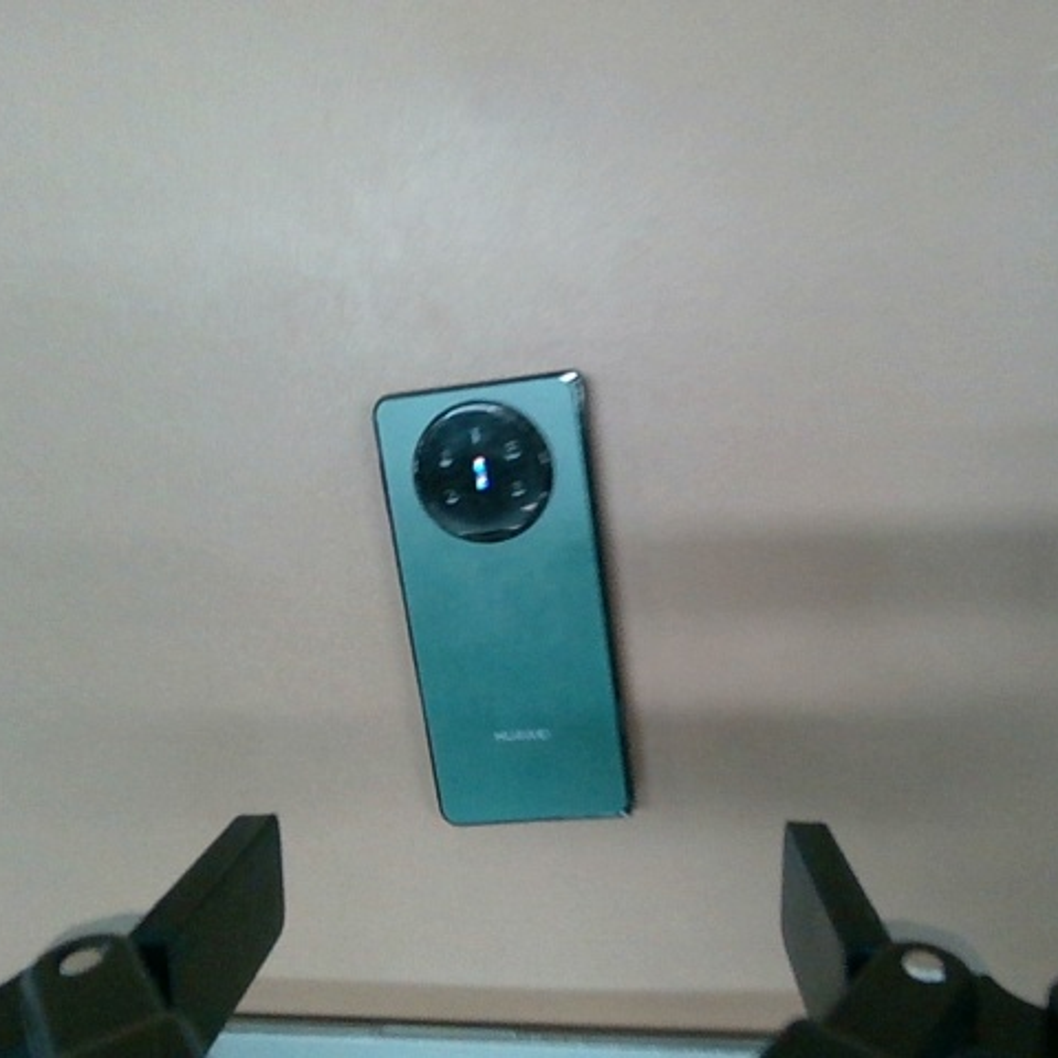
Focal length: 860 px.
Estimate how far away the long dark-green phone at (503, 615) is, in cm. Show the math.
Real size ≈ 15.6 cm
Opposite edges: (477, 384), (527, 819)
Apparent size = √((527 - 477)² + (819 - 384)²) = 438 px
Depth = focal length × real size / apparent size = 860 × 15.6 / 438 = 30.6 cm
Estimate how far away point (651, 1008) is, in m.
0.325
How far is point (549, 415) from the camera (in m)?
0.286
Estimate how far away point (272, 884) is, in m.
0.147
